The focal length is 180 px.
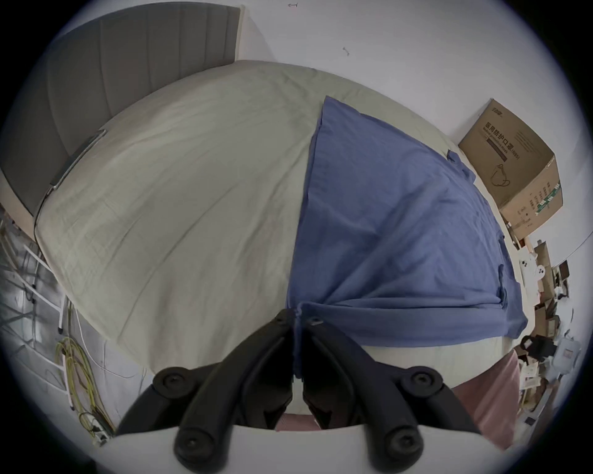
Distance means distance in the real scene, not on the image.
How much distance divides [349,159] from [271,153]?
10.5cm

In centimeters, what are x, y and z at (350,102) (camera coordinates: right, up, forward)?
(14.6, 37.2, 37.5)

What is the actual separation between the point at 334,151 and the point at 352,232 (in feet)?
0.413

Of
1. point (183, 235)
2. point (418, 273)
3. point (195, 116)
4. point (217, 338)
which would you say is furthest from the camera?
point (195, 116)

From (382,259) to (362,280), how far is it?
33mm

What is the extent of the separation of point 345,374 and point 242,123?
292 mm

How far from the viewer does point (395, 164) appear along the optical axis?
0.248 m

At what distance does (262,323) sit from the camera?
4.29 inches

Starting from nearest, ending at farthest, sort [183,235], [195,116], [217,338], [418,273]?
[217,338]
[183,235]
[418,273]
[195,116]

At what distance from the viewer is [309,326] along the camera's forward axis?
0.270 ft

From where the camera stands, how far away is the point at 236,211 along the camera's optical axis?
146 mm

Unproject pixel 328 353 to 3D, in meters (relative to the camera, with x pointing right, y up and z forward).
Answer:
(0.014, -0.050, 0.064)

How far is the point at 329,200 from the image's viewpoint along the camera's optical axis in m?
0.173

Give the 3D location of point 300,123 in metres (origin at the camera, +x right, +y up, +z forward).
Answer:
(0.006, 0.182, 0.243)

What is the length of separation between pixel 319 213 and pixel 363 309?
0.093m

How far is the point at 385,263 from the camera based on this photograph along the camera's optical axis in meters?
0.154

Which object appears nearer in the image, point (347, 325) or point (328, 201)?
point (347, 325)

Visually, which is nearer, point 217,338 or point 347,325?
point 217,338

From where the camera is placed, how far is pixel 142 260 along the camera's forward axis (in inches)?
4.14

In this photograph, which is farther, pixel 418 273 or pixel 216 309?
pixel 418 273

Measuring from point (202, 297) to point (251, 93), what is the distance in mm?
398

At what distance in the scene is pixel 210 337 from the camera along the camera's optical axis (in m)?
0.095

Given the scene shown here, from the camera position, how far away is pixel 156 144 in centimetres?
16.9
